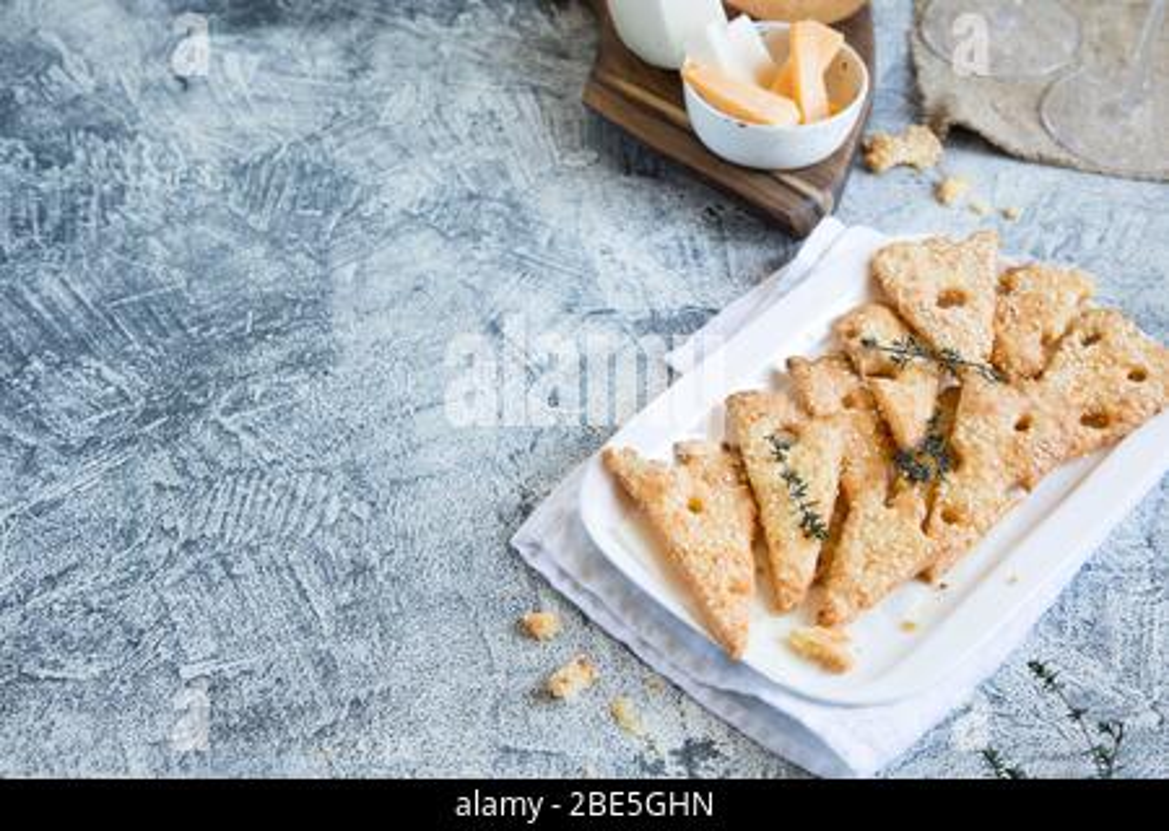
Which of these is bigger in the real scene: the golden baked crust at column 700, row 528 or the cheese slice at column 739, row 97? the golden baked crust
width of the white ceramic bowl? roughly 0.094 m
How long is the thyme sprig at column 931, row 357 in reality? roughly 0.073 m
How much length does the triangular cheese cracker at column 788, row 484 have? roughly 0.098 m
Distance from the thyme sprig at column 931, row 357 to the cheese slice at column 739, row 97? roughly 0.190 m
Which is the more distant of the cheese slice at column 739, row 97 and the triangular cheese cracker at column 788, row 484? the cheese slice
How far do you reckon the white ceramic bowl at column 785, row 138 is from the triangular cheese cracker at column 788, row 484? roughly 0.239 m
